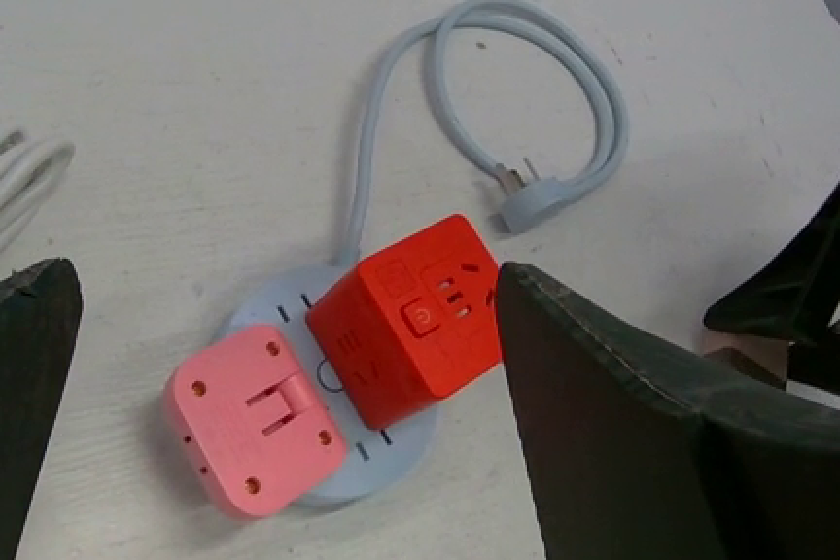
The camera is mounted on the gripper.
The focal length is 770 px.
Q1. Say the pink adapter is blown rightward. Does it drift toward the middle or the edge of the image?
A1. The middle

Q2. Hit the pink adapter from its right side, as seen in the image: would it move toward the picture's middle?
A2. No

